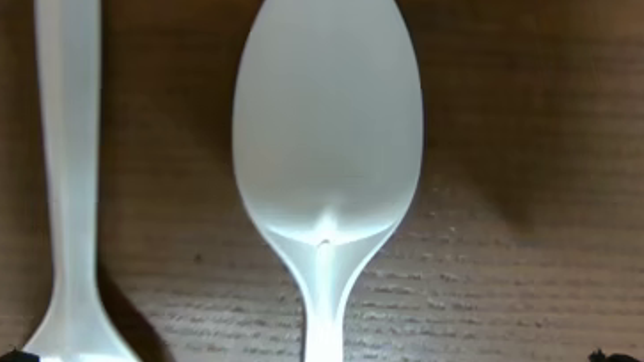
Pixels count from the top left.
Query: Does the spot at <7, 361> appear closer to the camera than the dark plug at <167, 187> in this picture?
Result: I can't answer that: there isn't a dark plug in the photo.
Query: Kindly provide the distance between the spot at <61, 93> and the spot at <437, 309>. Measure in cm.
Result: Approx. 9.0 centimeters.
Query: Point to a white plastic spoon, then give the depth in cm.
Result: <325, 93>, 11.5 centimeters
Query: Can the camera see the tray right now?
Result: No.
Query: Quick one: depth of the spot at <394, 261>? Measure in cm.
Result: Approx. 12.4 centimeters.
